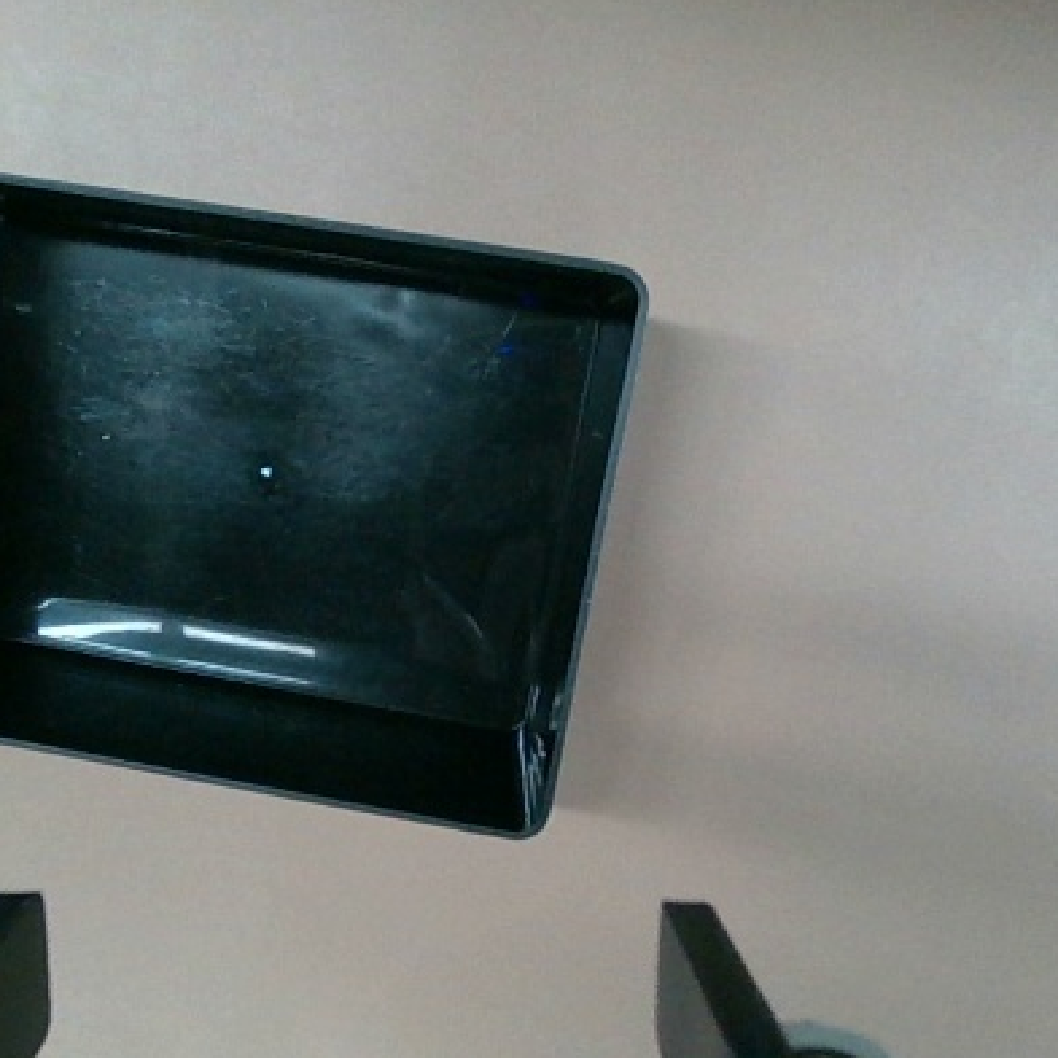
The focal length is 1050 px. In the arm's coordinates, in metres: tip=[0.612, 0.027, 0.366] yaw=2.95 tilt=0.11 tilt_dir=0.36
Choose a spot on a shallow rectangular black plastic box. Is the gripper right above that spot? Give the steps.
Shallow rectangular black plastic box: pixel (224, 496)
Going straight down, the gripper lands at: (474, 538)
Offset right in the picture ≈ -0.127 m
Offset up in the picture ≈ 0.021 m
Picture right, in the arm's axes = (cos(yaw), sin(yaw)) = (cos(2.95), sin(2.95)) = (-0.982, 0.190)
Picture up, in the arm's axes = (-sin(yaw), cos(yaw)) = (-0.190, -0.982)
Move = offset right * picture right + offset up * picture up = -0.127 * (-0.982, 0.190) + 0.021 * (-0.190, -0.982) = (0.121, -0.045) m
Goal = tip + move = (0.612, 0.027) + (0.121, -0.045) = (0.733, -0.018) m
Length of the move = sqrt(0.121^2 + (-0.045)^2) = 0.129 m
Lined up (within 0.02 m)? 0.129 >= 0.02, so no
